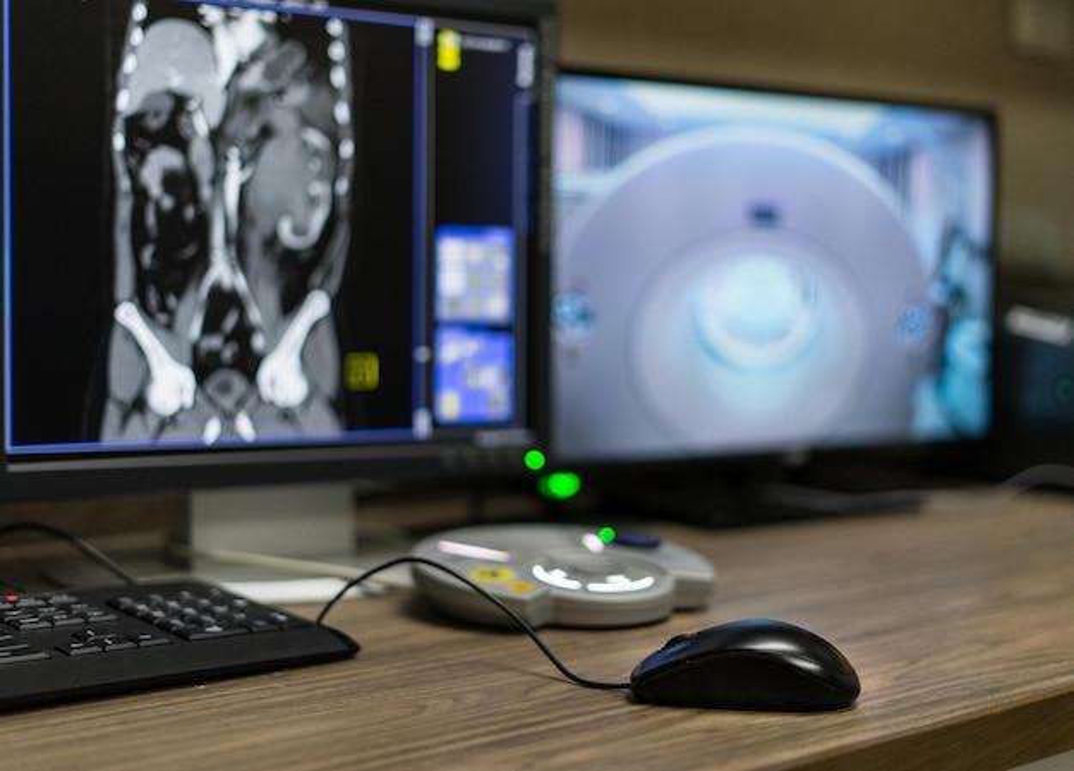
[INFO] range the computer monitor at (766, 273) to the monitor stand at (278, 541): 0.54m
[INFO] more remote of the computer monitor at (766, 273) and the monitor stand at (278, 541): The computer monitor
[INFO] the black monitor base depth: 1.87m
[INFO] real length of the black monitor base: 0.28m
